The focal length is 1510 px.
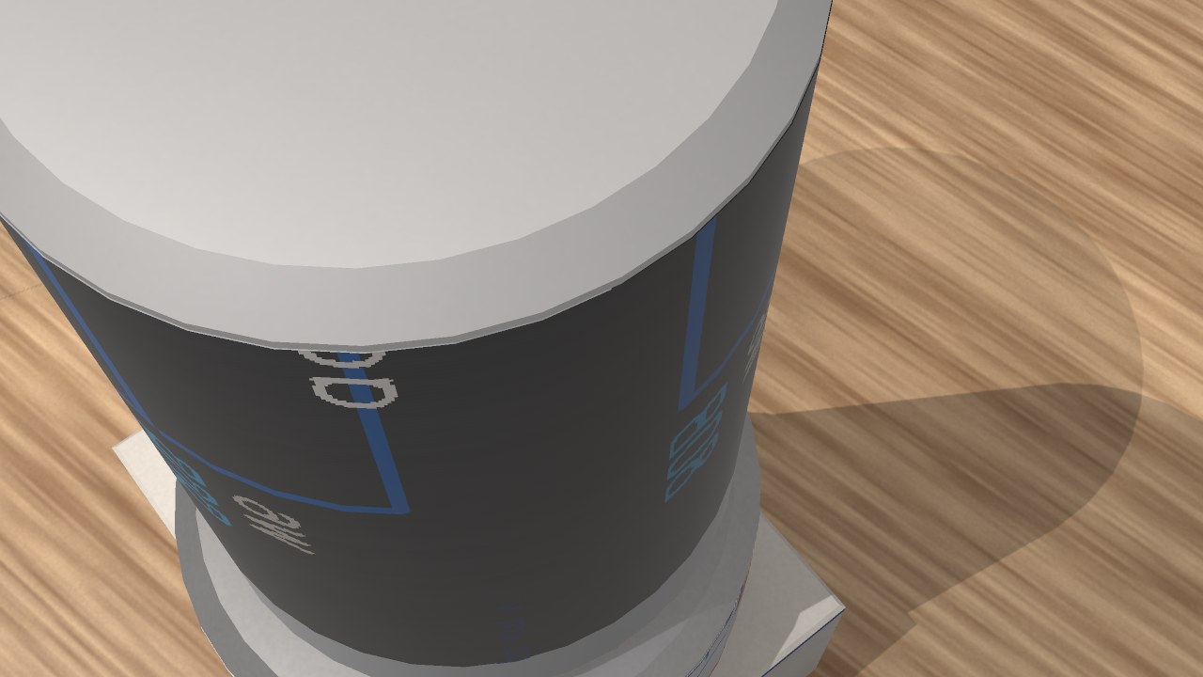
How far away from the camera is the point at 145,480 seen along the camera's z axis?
0.253 metres

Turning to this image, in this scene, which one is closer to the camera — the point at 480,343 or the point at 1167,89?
the point at 480,343

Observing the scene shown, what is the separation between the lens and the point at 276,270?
10.5 centimetres

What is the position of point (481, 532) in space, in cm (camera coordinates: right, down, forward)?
(-1.1, 1.8, 14.3)

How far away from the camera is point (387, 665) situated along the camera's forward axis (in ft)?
0.620

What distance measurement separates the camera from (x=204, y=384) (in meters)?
0.117

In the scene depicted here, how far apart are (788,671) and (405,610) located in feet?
0.361

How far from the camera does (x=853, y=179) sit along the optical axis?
13.48 inches

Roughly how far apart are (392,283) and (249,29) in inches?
0.96

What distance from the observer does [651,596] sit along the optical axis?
19.0 cm

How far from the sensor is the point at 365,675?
20.3cm

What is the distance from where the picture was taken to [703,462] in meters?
0.163

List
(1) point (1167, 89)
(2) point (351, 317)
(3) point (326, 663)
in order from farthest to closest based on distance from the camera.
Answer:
(1) point (1167, 89), (3) point (326, 663), (2) point (351, 317)

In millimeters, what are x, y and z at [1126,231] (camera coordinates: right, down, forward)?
(117, -24, 336)

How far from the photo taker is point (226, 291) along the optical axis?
106mm

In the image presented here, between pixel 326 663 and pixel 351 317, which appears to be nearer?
pixel 351 317

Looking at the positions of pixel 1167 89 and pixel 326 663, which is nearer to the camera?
pixel 326 663

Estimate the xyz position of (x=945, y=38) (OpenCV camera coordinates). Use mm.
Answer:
(82, -72, 360)

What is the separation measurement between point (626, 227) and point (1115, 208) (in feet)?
0.846

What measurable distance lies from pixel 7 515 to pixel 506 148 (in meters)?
0.233

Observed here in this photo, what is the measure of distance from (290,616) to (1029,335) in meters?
0.192

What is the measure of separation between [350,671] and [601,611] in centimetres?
4.2

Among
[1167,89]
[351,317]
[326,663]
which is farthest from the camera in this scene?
[1167,89]
